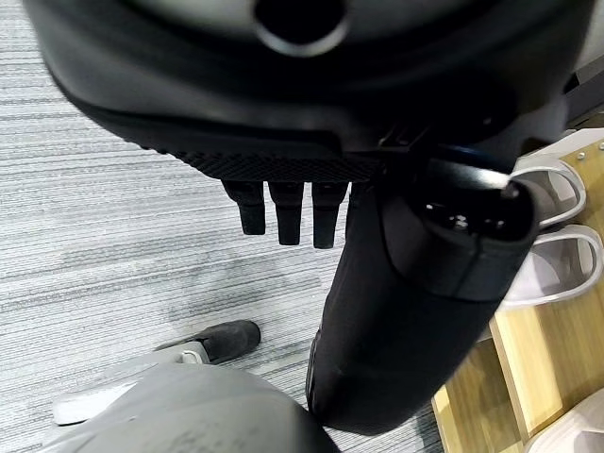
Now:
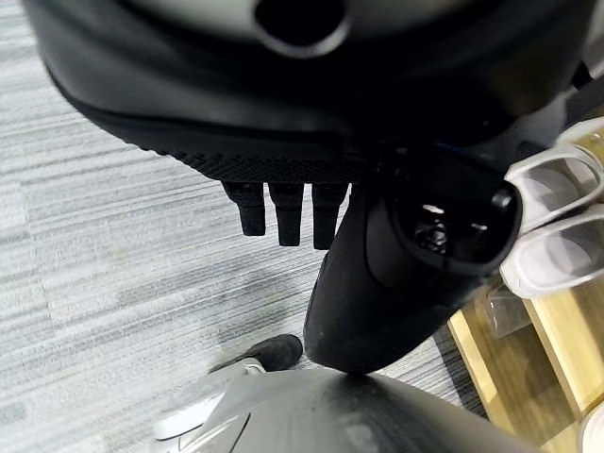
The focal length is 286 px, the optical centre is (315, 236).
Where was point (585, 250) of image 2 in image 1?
[554, 269]
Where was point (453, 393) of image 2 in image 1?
hidden
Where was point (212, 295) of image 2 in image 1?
[170, 270]
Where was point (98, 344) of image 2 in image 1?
[34, 306]
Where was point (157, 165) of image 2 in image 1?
hidden
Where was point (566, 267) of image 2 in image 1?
[535, 284]
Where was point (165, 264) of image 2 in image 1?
[120, 229]
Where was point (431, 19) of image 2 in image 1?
on the gripper
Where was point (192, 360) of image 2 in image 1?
[137, 336]
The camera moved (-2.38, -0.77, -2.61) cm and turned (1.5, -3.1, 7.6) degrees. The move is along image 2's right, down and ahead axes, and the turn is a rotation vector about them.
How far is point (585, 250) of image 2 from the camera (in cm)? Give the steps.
Match in image 1: (554, 269)
Lens distortion: small
Without the rotation = (554, 269) rotated by (-1.5, 3.1, -7.6) degrees = (585, 244)
Disparity in y = 244 - 250 = -6 px, too small to triangulate
Depth: about 36.6 cm
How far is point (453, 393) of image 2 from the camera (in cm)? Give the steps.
Match in image 1: hidden, so can't triangulate
Depth: about 60.1 cm
